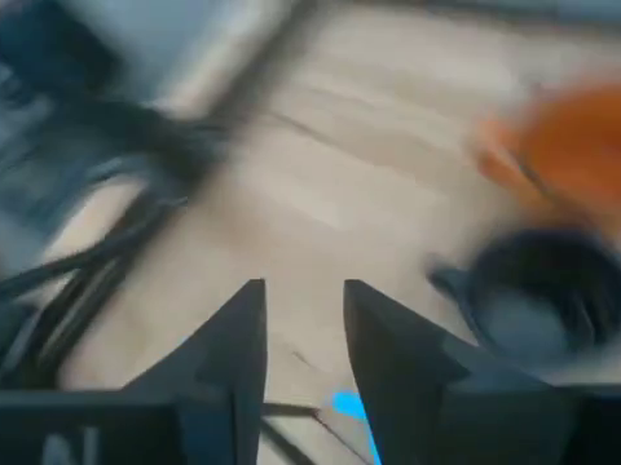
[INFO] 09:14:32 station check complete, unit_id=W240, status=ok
**How far back from the lens is point (30, 71)? Reply in plain English.**
Its depth is about 40 cm.

**Need the camera-distance difference: point (364, 82) minus point (528, 292). Reply in plain English.**
I'd say 27 cm.

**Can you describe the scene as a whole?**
A gripper with two dark fingers points at a pale, wood-like surface, and the view is quite blurred. Dark and orange rounded items sit on the right, while dark equipment fills the left. A small bright blue object shows near the bottom between the fingers.

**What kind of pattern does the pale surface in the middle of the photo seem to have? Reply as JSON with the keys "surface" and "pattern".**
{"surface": "pale tabletop", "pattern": "faint, blurry streaks like wood grain"}

**What's the range from the camera to point (509, 84)? Reply in plain English.**
Its depth is about 52 cm.

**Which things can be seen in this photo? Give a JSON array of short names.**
["gripper fingers", "dark mug", "orange mug-like object", "pale tabletop", "bright blue object", "dark blurry equipment"]

**Next: the black mug near (549, 304) or point (42, 301), which is closer to the camera? Reply in plain English.**
Should be the black mug near (549, 304).

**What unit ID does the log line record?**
W240

